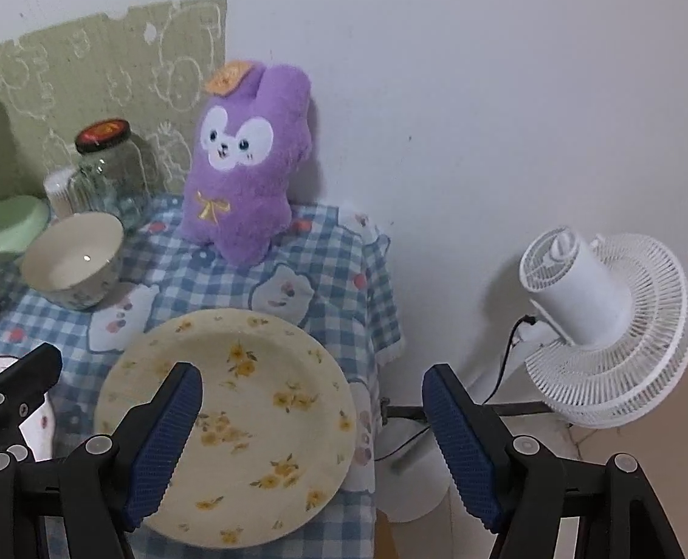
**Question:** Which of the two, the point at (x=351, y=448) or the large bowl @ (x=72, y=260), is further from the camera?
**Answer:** The large bowl @ (x=72, y=260) is deeper.

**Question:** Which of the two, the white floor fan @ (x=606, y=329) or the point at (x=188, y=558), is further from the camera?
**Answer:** The white floor fan @ (x=606, y=329) is deeper.

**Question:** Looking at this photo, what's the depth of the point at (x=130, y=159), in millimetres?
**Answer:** The point at (x=130, y=159) sits about 371 millimetres away.

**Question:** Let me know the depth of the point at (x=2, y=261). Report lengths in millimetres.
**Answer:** It's roughly 354 millimetres from the lens.

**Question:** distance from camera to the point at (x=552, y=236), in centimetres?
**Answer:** It's about 40.9 centimetres away.

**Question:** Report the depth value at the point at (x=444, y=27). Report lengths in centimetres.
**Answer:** The depth is 33.4 centimetres.

